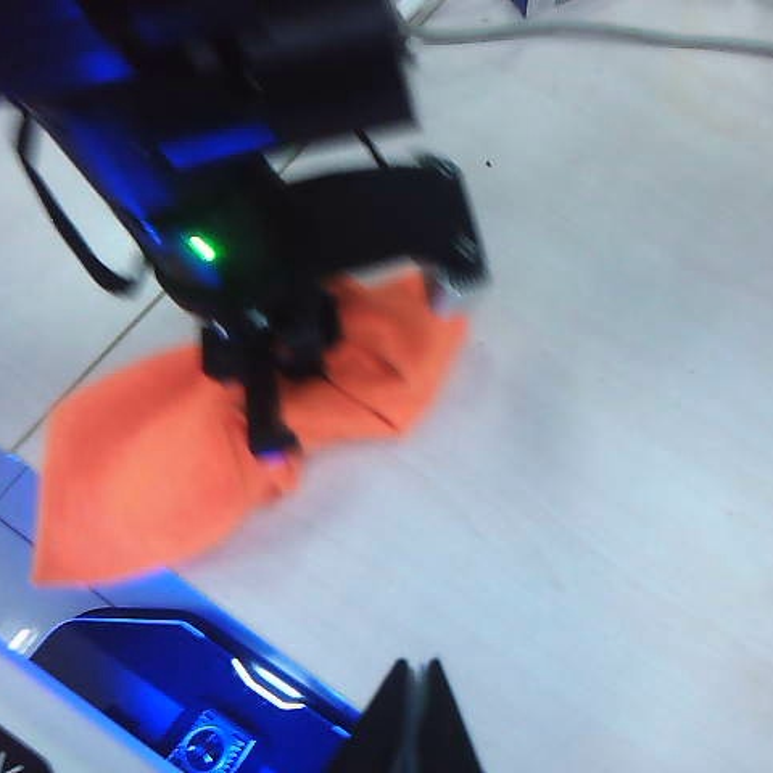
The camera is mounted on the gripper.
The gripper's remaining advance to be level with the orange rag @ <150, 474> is 21cm.
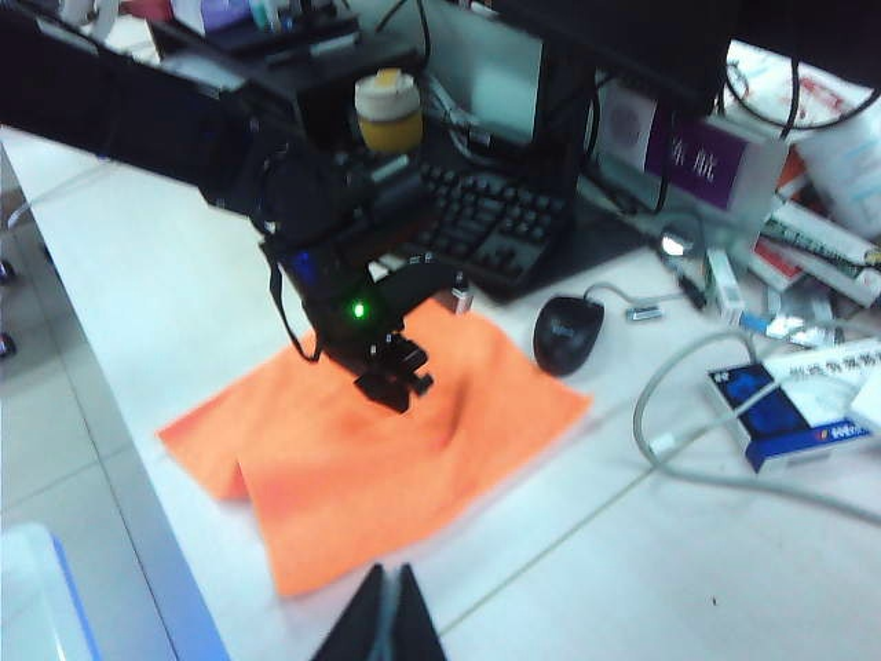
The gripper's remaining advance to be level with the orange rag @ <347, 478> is 31cm.
